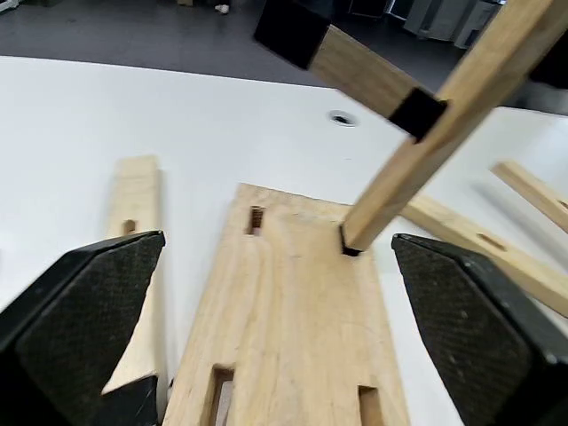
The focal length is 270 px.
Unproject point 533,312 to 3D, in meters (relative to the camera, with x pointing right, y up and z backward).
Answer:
(0.057, -0.020, -0.061)

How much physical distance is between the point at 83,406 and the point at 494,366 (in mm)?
106

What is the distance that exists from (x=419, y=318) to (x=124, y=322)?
0.288ft

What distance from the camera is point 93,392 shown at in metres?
0.071

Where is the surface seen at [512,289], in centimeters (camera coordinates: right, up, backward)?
(5.4, -1.5, -6.3)

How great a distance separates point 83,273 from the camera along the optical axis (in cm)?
6.6

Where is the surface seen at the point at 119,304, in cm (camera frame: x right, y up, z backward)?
(-4.6, -2.2, -7.6)

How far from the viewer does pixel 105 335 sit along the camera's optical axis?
0.072 metres

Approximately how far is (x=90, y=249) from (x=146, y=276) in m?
0.021

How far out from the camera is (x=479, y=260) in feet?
0.213

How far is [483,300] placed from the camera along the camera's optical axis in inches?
2.53

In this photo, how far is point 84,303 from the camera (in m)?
0.067

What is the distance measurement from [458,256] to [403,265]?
0.026 m

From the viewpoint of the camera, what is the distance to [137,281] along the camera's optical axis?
0.082 metres

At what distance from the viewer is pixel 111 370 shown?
0.241 ft

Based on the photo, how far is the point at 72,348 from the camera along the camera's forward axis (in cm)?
6.5
